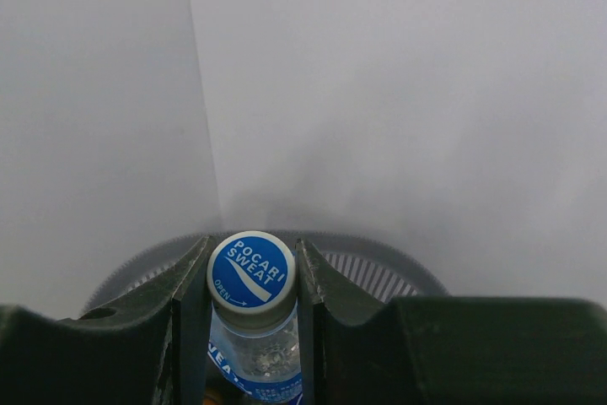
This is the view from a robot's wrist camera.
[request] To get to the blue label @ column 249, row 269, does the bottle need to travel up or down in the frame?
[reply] up
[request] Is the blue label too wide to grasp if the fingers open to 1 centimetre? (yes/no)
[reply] yes
